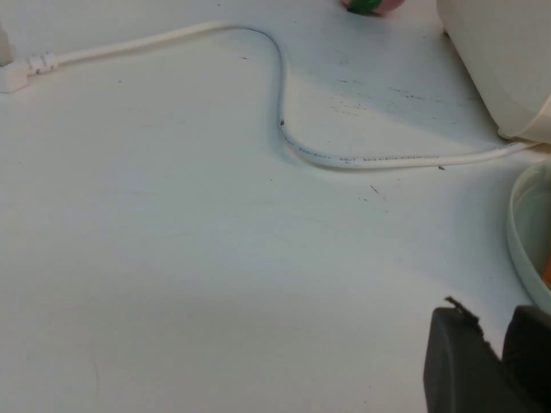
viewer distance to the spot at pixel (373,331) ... 24.0 cm
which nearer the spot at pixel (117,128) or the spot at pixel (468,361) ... the spot at pixel (468,361)
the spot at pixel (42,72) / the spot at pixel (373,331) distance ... 25.5 cm
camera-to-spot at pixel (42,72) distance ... 33.1 cm
